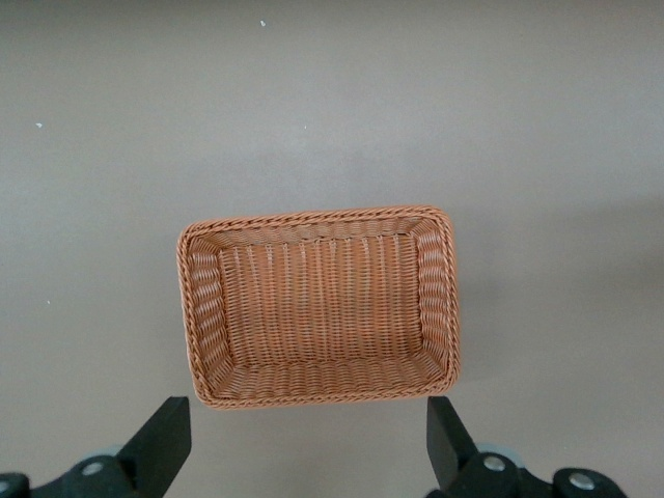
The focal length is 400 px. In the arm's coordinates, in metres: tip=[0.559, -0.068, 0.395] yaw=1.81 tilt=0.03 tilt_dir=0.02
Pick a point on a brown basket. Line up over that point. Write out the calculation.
Brown basket: pixel (314, 306)
Going straight down, the gripper lands at: (330, 264)
Offset right in the image ≈ -0.022 m
Offset up in the image ≈ -0.057 m
Image right, in the arm's axes = (cos(yaw), sin(yaw)) = (cos(1.81), sin(1.81)) = (-0.237, 0.972)
Image up, in the arm's axes = (-sin(yaw), cos(yaw)) = (-0.972, -0.237)
Move = offset right × image right + offset up × image up = -0.022 × (-0.237, 0.972) + (-0.057) × (-0.972, -0.237) = (0.061, -0.008) m
Target = tip + move = (0.559, -0.068) + (0.061, -0.008) = (0.620, -0.076) m
Length of the move = √(0.061² + (-0.008)²) = 0.062 m
Lined up before the move (within 0.02 m)? 0.062 ≥ 0.02, so no
